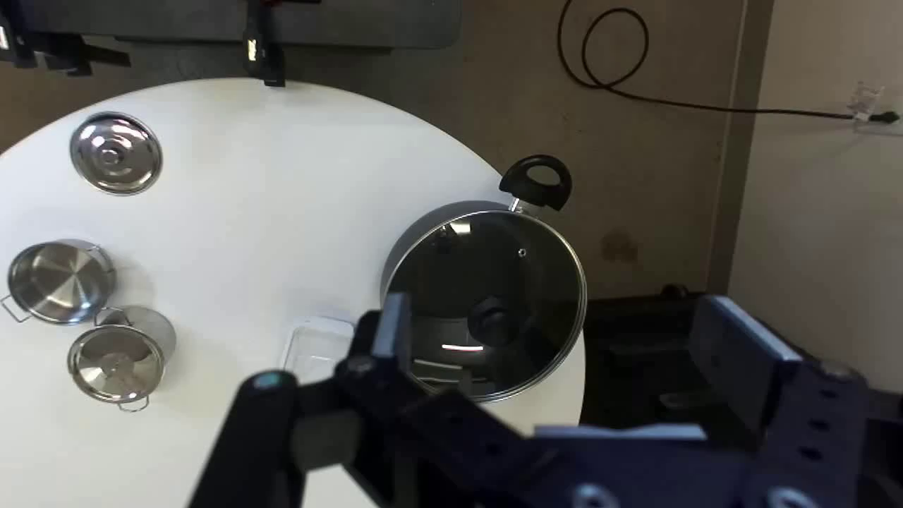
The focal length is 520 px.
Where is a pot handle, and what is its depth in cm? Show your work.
Position in the image: (540, 195)
Endpoints: (509, 168), (570, 190)
Apparent span = sqrt((570 - 509)**2 + (190 - 168)**2) = 65 px
Actual span ~ 7.3 cm
Distance from the camera = focal length * actual span / apparent span = 520 * 7.3 / 65 = 58.4 cm
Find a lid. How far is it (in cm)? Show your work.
Position in the image: (114, 147)
Endpoints: (89, 182), (144, 126)
Apparent span = sqrt((144 - 89)**2 + (182 - 126)**2) = 78 px
Actual span ~ 8.9 cm
Distance from the camera = focal length * actual span / apparent span = 520 * 8.9 / 78 = 59.3 cm
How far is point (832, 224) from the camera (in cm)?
126.8
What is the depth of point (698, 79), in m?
1.475
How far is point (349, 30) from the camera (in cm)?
52.0
